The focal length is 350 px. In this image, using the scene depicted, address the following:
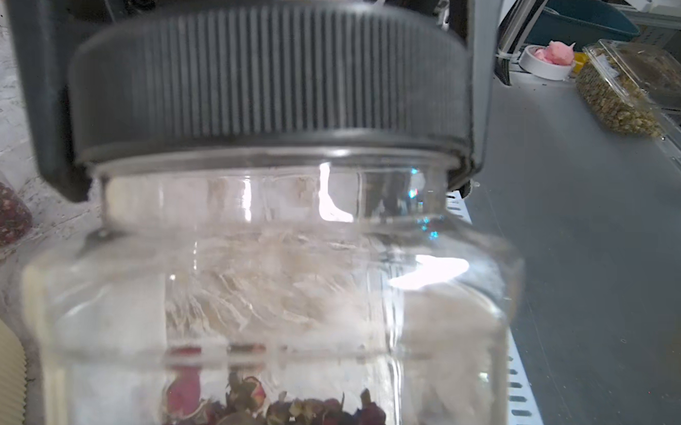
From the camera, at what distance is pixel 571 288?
0.444 metres

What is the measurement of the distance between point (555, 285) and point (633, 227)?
0.185 meters

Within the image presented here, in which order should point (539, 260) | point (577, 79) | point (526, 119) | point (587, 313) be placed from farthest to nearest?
point (577, 79), point (526, 119), point (539, 260), point (587, 313)

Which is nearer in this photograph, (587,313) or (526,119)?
(587,313)

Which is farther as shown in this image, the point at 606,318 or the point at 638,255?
the point at 638,255

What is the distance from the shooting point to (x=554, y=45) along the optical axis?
0.735m

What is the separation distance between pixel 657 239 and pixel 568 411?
306 mm

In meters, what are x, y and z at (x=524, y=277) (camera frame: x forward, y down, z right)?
(0.439, 0.070, 0.207)

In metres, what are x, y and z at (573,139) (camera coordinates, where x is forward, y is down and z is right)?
(0.647, -0.116, 0.383)

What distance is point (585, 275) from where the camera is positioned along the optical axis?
0.461 meters

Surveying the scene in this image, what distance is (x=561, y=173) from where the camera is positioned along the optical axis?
1.903 ft

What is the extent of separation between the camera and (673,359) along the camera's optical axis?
1.363 feet

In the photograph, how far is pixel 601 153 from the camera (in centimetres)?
63.6

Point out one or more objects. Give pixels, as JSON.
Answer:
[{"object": "clear plastic jar", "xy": [271, 293]}]

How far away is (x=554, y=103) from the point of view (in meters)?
0.713

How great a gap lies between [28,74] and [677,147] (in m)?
0.877

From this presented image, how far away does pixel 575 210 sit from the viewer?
53.1 centimetres

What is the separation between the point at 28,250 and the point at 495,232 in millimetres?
536
